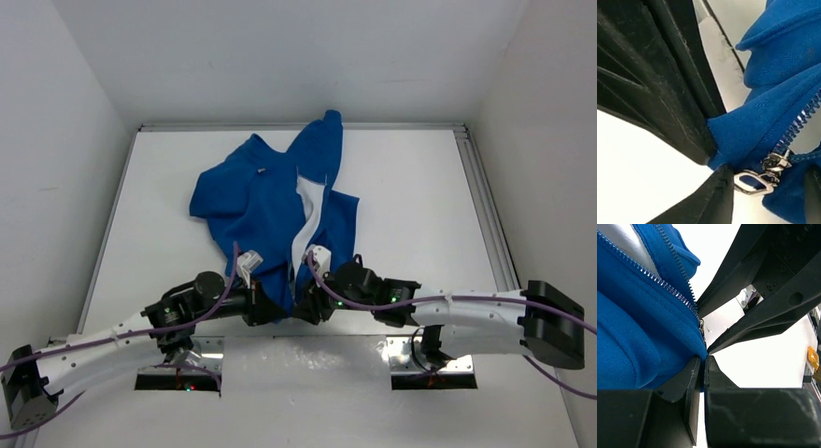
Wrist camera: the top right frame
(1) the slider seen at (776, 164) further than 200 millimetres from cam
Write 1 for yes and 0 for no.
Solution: 0
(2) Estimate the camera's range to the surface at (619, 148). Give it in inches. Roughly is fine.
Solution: 15 inches
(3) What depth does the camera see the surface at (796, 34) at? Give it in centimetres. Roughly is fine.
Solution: 16 centimetres
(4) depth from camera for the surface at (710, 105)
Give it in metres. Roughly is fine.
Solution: 0.15 metres
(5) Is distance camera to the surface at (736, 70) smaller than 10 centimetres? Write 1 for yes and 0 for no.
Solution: 0
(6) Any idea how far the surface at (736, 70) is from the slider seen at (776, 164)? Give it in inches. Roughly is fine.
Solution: 7 inches
